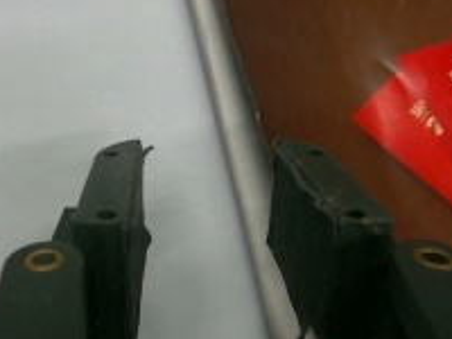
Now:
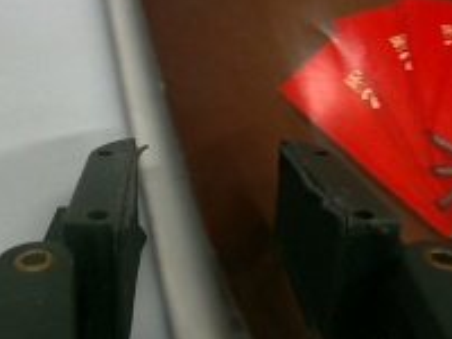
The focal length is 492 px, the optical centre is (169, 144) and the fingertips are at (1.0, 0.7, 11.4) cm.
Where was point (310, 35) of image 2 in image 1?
[377, 70]
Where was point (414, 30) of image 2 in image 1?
out of view
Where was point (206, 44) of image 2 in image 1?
[288, 79]
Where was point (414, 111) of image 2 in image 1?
out of view
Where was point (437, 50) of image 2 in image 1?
out of view
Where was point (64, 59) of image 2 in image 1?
[165, 94]
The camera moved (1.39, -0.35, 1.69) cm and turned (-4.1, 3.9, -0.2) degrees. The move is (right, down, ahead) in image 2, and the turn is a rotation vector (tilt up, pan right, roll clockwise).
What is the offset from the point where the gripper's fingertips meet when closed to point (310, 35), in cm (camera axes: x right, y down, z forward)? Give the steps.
In image 1: (377, 70)
Lens distortion: small
With the camera's turn undone = (377, 70) rotated by (4.1, -3.9, 0.2) degrees = (341, 37)
Parallax in x = 341 - 310 = 31 px
Pixels from centre = 341 - 169 = 172 px
Depth = (focal length * move right - pixels from centre * move ahead) / parallax = (492 * 1.39 - 172 * 1.69) / 31 = (683.88 - 290.68) / 31 = 393.2 / 31 = 12.7 cm
Right of the camera = (x - centre x) * depth / focal length = (310 - 169) * 12.7 / 492 = 3.6 cm
Down from the camera = (y - centre y) * depth / focal length = (35 - 144) * 12.7 / 492 = -2.8 cm
Offset = (right, down, depth) - fingertips = (3.6, -2.8, 12.7) - (1.0, 0.7, 11.4) = (2.6, -3.5, 1.3) cm
Is that point where the fingertips would close? no
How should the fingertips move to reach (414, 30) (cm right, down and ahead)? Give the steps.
In image 1: out of view, so can't triangulate
Depth ≈ 15.5 cm
Right of the camera = (x - centre x) * depth / focal length = (414 - 169) * 15.5 / 492 = 7.7 cm
Down from the camera = (y - centre y) * depth / focal length = (30 - 144) * 15.5 / 492 = -3.6 cm
Offset = (right, down, depth) - fingertips = (7.7, -3.6, 15.5) - (1.0, 0.7, 11.4) = (6.7, -4.3, 4.1) cm
Is that point where the fingertips would close? no
